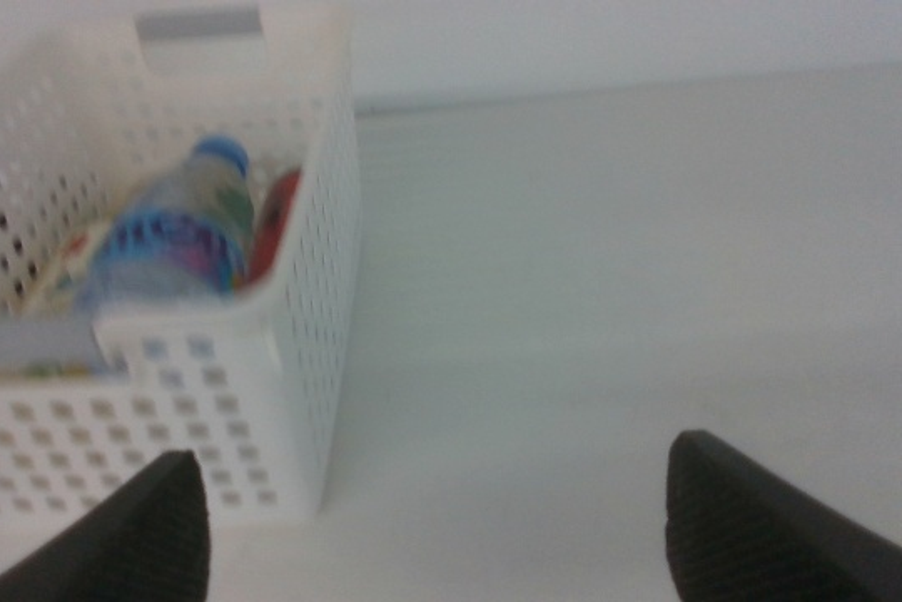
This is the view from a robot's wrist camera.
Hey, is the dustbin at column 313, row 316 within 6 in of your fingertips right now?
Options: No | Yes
No
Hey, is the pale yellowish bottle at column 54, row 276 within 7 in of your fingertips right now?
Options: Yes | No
No
